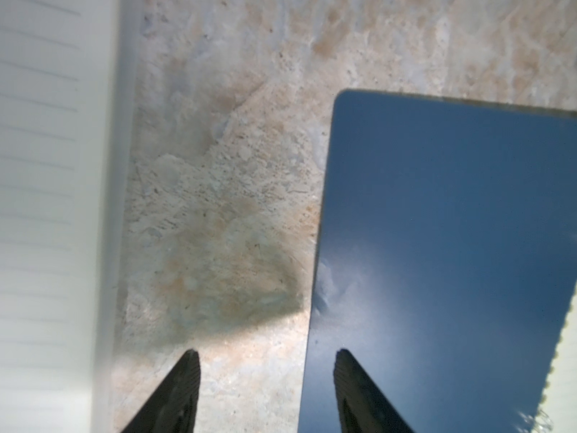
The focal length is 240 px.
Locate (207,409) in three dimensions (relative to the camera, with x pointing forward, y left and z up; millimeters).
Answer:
(112, 39, -86)

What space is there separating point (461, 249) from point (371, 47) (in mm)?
100

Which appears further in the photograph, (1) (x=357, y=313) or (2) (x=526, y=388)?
(2) (x=526, y=388)

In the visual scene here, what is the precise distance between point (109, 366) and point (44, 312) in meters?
0.033

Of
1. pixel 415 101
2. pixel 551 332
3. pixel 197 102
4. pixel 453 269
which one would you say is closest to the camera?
pixel 197 102

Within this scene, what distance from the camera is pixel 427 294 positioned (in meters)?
0.131

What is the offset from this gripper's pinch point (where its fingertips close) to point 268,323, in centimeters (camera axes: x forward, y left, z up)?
(1.8, 0.1, 0.5)

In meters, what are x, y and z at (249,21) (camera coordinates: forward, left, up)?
(0.090, 0.015, 0.068)

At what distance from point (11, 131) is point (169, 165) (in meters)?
0.053

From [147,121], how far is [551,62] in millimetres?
181

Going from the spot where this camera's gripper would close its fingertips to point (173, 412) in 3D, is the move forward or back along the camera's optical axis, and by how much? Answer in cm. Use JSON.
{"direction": "back", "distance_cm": 2.8}

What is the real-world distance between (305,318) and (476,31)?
0.461 ft

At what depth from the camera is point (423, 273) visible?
0.128m

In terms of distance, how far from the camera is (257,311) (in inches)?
4.32

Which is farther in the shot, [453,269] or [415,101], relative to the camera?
[453,269]

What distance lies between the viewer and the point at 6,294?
83 mm

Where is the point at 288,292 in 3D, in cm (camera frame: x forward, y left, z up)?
(11.2, 0.1, -3.3)

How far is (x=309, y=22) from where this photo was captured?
0.314 ft

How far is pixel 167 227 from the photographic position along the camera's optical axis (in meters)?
0.094

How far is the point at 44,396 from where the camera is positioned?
9.3cm

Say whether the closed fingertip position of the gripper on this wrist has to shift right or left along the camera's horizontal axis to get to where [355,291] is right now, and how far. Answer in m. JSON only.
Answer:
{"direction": "right", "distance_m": 0.041}

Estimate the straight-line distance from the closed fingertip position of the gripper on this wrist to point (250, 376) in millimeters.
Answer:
31

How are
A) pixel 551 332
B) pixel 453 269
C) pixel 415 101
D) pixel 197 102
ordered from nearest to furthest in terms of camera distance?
pixel 197 102
pixel 415 101
pixel 453 269
pixel 551 332

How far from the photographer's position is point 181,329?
4.00 inches

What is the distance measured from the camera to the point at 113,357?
0.096 m

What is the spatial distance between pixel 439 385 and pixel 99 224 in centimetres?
19.0

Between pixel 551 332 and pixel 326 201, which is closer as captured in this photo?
pixel 326 201
